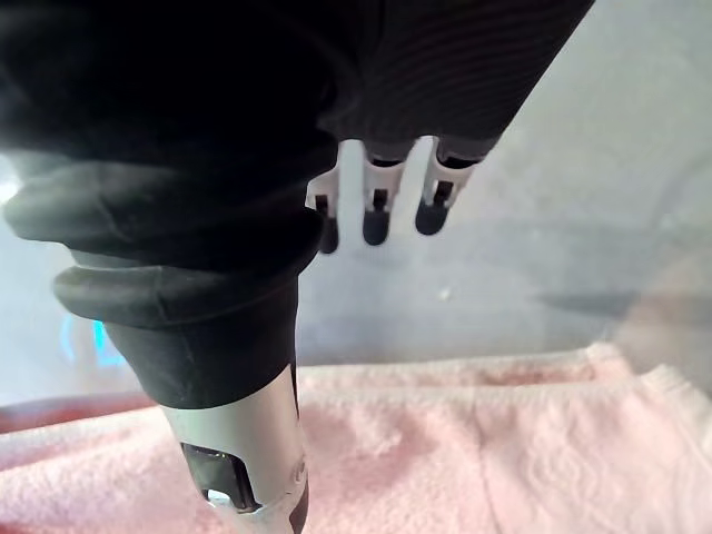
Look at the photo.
Q: Depth of the towel near <445, 446> from the viewer?
Options: 19.4cm | 11.0cm | 34.2cm | 60.3cm
A: 19.4cm
Q: What's the depth of the spot at <176, 513> in this frame?
Options: 47.4cm | 17.7cm | 28.9cm
A: 17.7cm
Q: I need to know which of the spot at <481, 379> and the spot at <234, 443> is farther from the camera.
Options: the spot at <481, 379> | the spot at <234, 443>
A: the spot at <481, 379>
Q: Give me the range from the camera to the spot at <226, 350>.
Options: 11.5cm | 6.2cm
A: 6.2cm
Q: Find how much deeper the spot at <344, 409> is than the spot at <223, 453> in this image.
Options: 14.0cm | 27.8cm
A: 14.0cm
Q: What is the Euclidean distance between the spot at <344, 409> and the spot at <234, 443>?
Options: 8.3cm | 27.1cm | 15.0cm
A: 15.0cm
